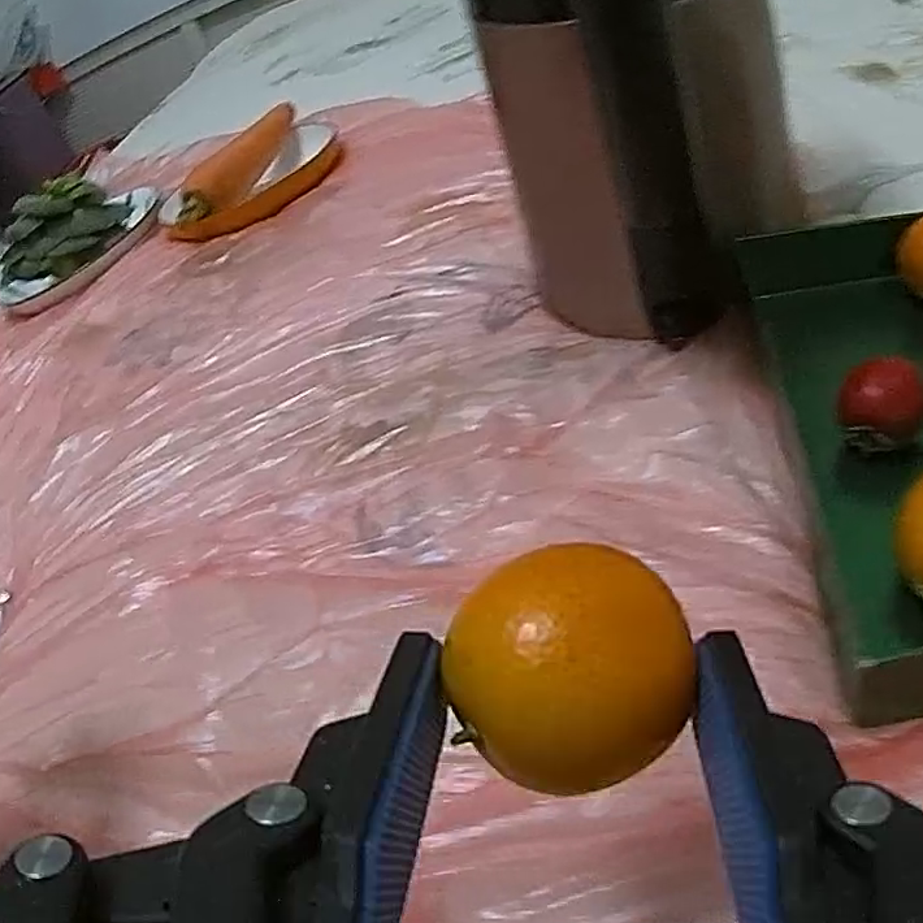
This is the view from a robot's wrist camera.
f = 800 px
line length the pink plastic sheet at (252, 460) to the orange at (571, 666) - 28 cm.
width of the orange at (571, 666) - 3 cm.
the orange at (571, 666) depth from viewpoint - 10 cm.
